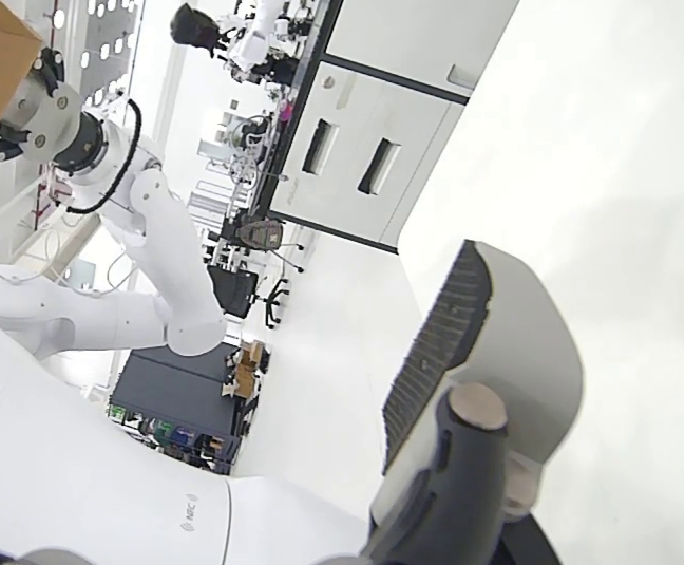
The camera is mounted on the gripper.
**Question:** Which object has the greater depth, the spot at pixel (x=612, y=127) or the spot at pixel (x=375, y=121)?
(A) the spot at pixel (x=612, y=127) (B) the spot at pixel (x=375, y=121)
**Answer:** (B) the spot at pixel (x=375, y=121)

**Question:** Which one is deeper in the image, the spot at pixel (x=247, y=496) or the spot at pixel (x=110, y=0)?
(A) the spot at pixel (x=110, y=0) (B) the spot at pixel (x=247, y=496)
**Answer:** (A) the spot at pixel (x=110, y=0)

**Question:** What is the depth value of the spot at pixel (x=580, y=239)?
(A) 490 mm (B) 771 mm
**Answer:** (A) 490 mm

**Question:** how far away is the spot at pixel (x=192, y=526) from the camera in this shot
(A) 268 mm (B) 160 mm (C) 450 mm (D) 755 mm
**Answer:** (C) 450 mm

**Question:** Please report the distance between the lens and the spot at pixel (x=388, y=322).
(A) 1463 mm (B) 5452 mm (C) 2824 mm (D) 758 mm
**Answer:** (C) 2824 mm

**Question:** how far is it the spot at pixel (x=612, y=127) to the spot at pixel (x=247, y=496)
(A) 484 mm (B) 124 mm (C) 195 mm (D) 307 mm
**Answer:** (A) 484 mm

